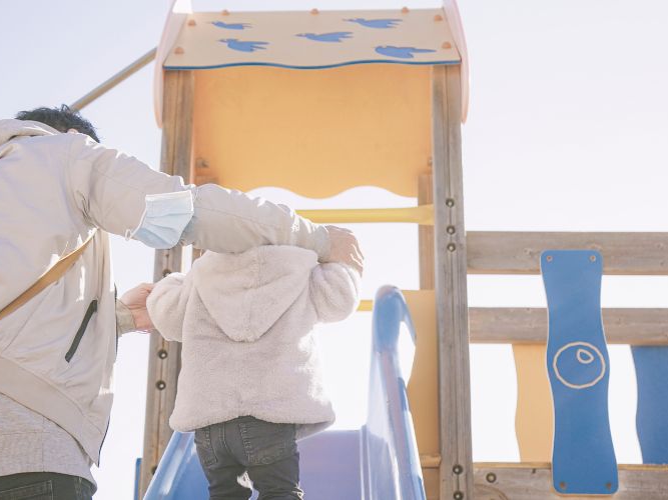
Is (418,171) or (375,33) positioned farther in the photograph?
(418,171)

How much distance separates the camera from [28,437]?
1571 millimetres

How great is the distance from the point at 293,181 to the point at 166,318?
3.15 m

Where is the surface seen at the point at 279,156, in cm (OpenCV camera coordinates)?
(-32, -56, 550)

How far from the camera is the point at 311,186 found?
5.75m

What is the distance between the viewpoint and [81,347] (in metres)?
1.74

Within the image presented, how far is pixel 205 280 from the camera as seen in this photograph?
99.6 inches

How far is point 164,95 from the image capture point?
4.47 meters

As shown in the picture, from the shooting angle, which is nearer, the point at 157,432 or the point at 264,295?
the point at 264,295

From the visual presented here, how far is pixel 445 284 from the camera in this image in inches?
166

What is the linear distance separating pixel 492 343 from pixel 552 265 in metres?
0.61

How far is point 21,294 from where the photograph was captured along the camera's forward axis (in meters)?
1.67

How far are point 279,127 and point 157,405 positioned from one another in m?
1.95

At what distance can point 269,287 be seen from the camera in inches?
97.0

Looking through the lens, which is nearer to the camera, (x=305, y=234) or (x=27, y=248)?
(x=27, y=248)

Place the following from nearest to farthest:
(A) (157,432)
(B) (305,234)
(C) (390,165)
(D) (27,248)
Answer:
(D) (27,248)
(B) (305,234)
(A) (157,432)
(C) (390,165)

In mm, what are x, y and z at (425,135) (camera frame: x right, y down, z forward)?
(522, -658, 5328)

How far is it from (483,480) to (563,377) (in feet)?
1.90

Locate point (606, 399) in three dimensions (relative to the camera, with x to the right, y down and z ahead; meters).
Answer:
(1.19, 0.65, 4.08)

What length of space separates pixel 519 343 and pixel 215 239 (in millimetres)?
2977

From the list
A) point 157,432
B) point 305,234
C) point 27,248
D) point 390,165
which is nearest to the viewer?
point 27,248

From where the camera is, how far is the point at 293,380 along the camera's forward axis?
8.00 ft

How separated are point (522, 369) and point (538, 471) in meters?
0.79
